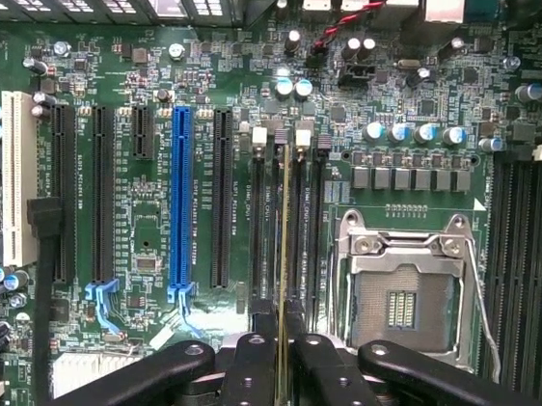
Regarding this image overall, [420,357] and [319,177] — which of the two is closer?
[420,357]

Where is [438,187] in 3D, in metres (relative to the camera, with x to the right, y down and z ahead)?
(0.085, -0.008, 0.194)

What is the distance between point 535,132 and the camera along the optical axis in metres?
0.198

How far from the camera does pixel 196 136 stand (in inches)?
7.67

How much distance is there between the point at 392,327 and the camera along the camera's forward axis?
0.204m

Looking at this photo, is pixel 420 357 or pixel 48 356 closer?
pixel 420 357

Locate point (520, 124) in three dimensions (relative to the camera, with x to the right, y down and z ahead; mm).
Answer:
(127, -40, 195)

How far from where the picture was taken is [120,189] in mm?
196

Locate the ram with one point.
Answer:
(285, 249)

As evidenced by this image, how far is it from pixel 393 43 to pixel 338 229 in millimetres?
99

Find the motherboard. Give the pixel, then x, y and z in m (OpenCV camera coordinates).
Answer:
(405, 67), at (0.069, -0.069, 0.194)

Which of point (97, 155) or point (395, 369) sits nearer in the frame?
point (395, 369)

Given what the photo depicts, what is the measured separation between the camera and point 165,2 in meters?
0.166

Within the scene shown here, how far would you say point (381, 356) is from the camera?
0.100 metres

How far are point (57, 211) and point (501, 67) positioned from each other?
0.236m

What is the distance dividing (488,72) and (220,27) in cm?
14.0

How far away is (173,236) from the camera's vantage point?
18.9cm

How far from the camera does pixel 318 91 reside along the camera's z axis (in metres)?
0.195

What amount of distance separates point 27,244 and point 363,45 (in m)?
0.193

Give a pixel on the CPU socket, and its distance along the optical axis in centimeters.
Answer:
(405,299), 20.3 centimeters
